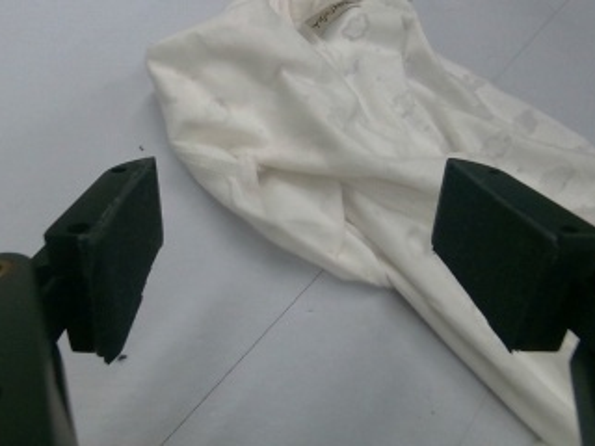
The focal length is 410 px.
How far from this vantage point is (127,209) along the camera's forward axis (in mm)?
83

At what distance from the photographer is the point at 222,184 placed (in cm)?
19.0

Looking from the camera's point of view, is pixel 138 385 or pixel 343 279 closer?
pixel 138 385

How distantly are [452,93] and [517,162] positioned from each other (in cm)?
6.0

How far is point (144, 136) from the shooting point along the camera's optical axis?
20.2 cm

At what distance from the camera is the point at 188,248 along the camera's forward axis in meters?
0.184

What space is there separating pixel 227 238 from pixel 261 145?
4.9 centimetres

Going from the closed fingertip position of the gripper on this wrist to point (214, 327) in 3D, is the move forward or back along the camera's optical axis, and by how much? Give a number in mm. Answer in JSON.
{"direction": "forward", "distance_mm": 64}

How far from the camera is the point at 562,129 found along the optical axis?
0.905ft

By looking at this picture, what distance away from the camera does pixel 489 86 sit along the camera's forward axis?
0.277m

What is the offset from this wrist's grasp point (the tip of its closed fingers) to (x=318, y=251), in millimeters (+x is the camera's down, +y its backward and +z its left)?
(18, -83, -12)

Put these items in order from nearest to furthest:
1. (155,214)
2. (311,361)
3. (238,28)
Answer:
(155,214) → (311,361) → (238,28)

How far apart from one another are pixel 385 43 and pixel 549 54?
0.434 ft

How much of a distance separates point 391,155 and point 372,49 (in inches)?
3.61

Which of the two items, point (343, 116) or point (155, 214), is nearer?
point (155, 214)

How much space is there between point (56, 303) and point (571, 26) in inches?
15.79

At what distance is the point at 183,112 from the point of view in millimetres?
196

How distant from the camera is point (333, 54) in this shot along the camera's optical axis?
254mm

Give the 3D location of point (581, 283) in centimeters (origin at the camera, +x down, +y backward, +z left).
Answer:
(1.2, -8.1, -5.4)

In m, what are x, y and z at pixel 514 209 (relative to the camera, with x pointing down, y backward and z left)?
(-0.003, -0.087, -0.045)

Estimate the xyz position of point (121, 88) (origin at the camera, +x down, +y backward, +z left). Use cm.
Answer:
(-7.2, -21.1, 9.5)

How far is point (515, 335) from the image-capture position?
0.286 feet

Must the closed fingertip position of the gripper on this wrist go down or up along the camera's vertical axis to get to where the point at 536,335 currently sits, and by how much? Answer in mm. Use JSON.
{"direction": "down", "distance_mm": 28}

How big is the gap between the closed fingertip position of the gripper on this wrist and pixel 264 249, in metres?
0.088

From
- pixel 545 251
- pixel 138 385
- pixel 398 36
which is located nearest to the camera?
pixel 545 251

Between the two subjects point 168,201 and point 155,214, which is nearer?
point 155,214

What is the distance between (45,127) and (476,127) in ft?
0.808
